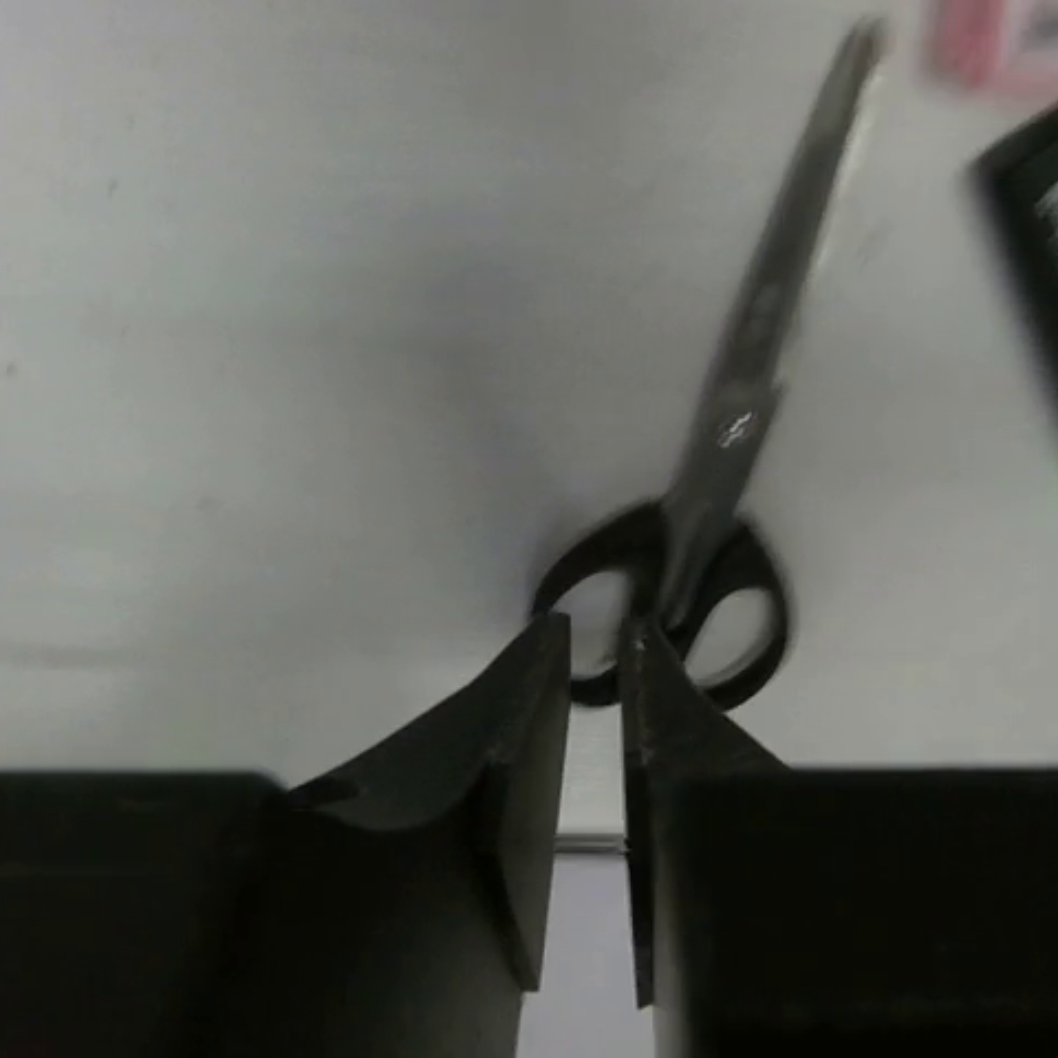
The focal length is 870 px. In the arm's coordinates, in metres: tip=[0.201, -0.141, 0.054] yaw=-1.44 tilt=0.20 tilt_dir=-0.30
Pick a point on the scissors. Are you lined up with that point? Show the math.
Scissors: at (688, 552)
Where the gripper would land: (583, 476)
Offset right in the image ≈ 0.023 m
Offset up in the image ≈ -0.017 m
Image right, in the arm's axes = (cos(yaw), sin(yaw)) = (cos(-1.44), sin(-1.44)) = (0.130, -0.991)
Image up, in the arm's axes = (-sin(yaw), cos(yaw)) = (0.991, 0.130)
Move = offset right × image right + offset up × image up = 0.023 × (0.130, -0.991) + (-0.017) × (0.991, 0.130) = (-0.014, -0.025) m
New position = tip + move = (0.201, -0.141) + (-0.014, -0.025) = (0.187, -0.166) m
Distance to move = √((-0.014)² + (-0.025)²) = 0.029 m
Lined up (within 0.02 m)? 0.029 ≥ 0.02, so no
